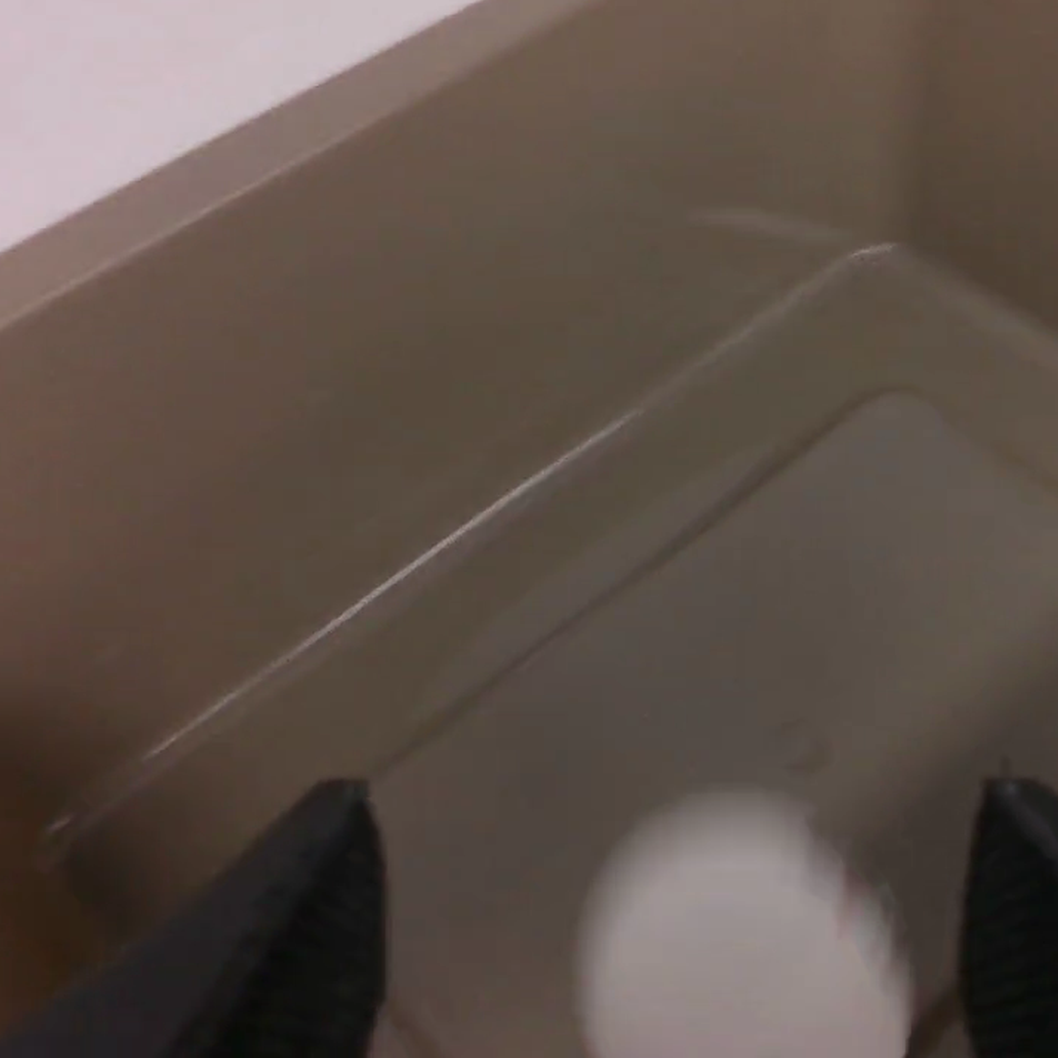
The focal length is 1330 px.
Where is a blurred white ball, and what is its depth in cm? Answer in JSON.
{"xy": [735, 925], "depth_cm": 23.0}
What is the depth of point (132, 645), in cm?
24.1
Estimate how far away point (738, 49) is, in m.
0.26
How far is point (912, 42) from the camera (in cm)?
27.8
